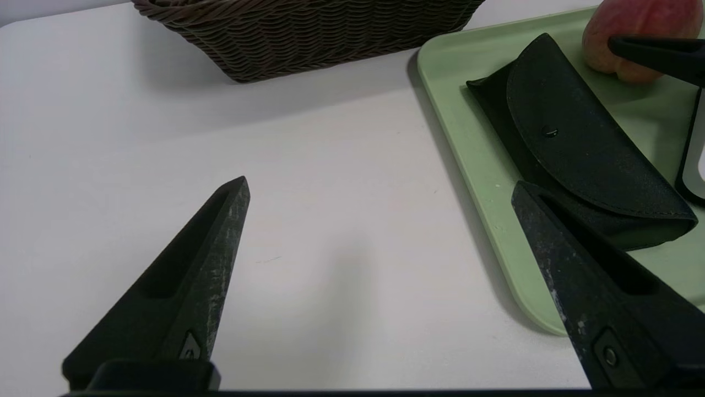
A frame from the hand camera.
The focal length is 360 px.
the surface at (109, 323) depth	0.066 m
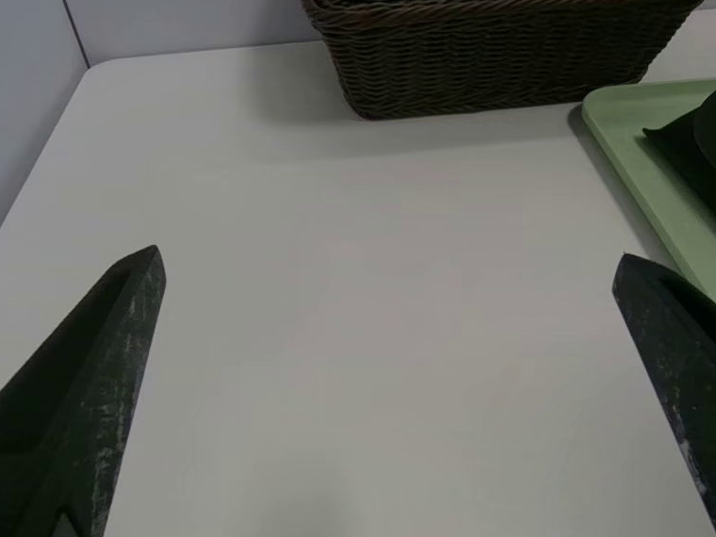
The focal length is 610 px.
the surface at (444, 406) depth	0.293 m
